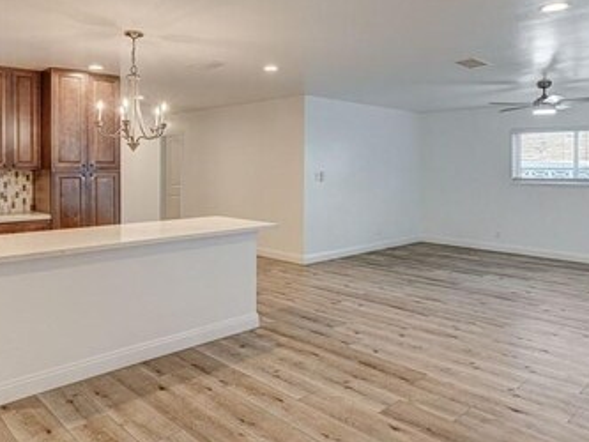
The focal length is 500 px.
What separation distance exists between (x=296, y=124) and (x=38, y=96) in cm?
333

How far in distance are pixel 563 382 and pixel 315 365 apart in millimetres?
1642

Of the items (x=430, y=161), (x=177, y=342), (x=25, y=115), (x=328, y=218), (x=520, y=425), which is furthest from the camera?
(x=430, y=161)

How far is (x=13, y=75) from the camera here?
484cm

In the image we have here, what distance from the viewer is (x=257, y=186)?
765 centimetres

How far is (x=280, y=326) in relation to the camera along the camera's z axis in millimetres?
4518

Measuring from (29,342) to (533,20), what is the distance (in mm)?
3931

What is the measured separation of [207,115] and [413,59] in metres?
4.51

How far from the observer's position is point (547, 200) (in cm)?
790

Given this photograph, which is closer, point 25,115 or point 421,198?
point 25,115

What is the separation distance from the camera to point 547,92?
6.33m

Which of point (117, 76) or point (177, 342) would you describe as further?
point (117, 76)

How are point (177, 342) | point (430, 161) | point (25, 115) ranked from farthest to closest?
point (430, 161), point (25, 115), point (177, 342)

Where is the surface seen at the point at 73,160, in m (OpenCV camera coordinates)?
(-2.35, -0.66, 5.12)

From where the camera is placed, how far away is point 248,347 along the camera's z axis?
401cm

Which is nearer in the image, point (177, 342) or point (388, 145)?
point (177, 342)

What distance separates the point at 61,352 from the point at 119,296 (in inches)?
19.6

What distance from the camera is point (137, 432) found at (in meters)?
2.76

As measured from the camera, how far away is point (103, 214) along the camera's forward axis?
215 inches

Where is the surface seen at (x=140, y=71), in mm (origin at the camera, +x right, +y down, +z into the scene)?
(-1658, -1613, 5122)

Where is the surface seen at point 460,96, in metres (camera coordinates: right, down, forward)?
(2.31, -1.77, 6.95)

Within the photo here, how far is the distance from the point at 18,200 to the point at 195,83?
2.39 m

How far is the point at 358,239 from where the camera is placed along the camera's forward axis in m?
8.07
